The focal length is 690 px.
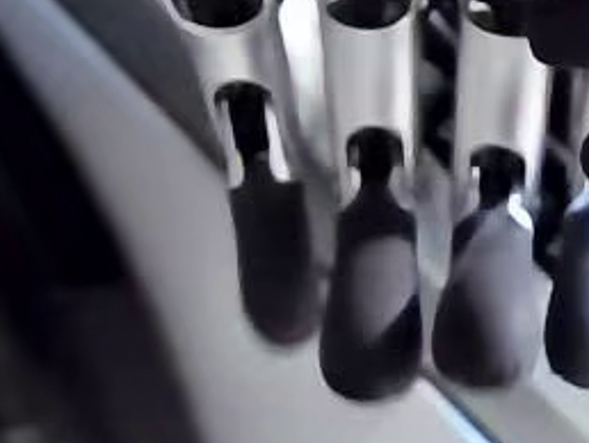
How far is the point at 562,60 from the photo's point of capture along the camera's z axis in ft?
0.197

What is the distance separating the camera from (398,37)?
10.6cm

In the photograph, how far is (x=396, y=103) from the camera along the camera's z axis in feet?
0.368

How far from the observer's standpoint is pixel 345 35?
0.105 metres
